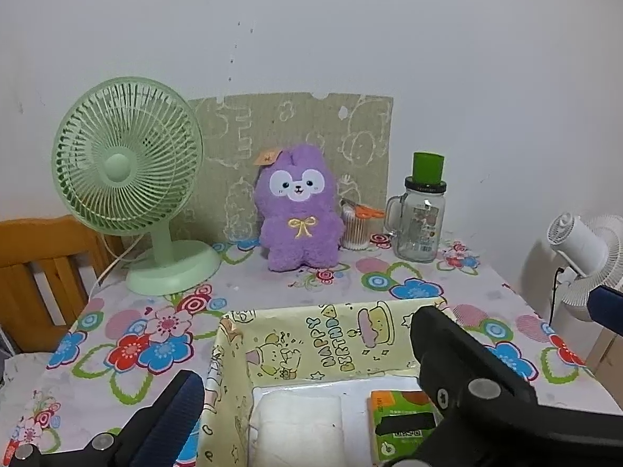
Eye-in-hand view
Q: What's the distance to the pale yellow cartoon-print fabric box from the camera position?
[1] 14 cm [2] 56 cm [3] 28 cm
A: 3
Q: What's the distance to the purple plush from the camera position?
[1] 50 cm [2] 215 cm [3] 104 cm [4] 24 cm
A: 1
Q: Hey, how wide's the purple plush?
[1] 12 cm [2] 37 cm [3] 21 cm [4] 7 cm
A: 1
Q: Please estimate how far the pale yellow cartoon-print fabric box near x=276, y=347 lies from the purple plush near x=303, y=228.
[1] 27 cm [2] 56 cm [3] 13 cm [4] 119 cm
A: 1
